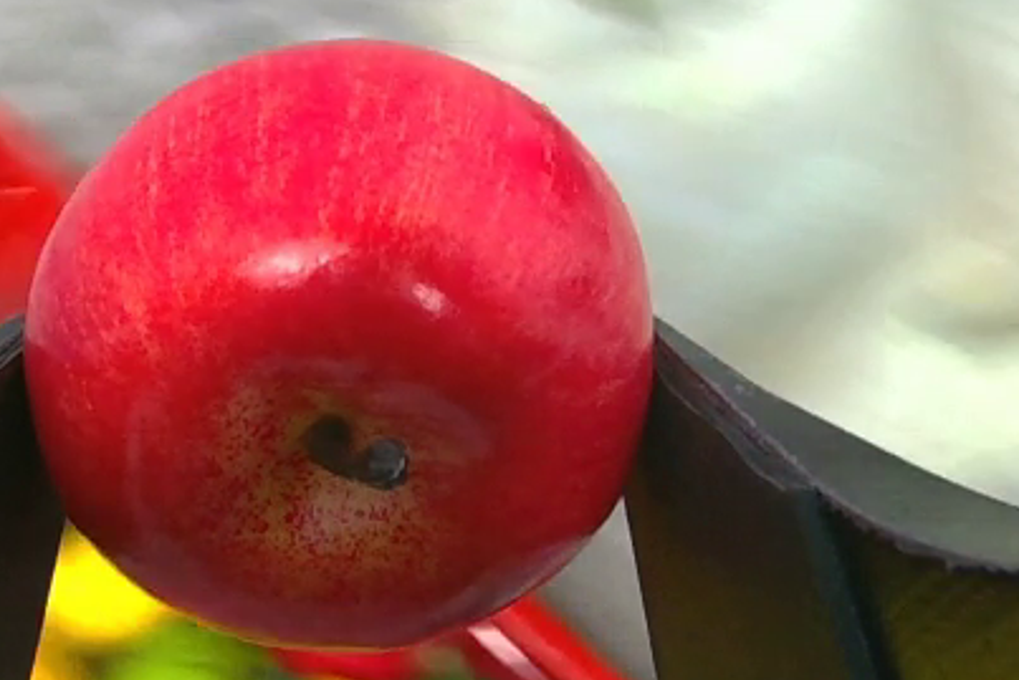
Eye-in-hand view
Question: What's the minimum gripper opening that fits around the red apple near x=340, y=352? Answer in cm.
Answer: 7.2 centimeters

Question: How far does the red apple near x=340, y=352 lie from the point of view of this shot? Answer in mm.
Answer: 99 millimeters

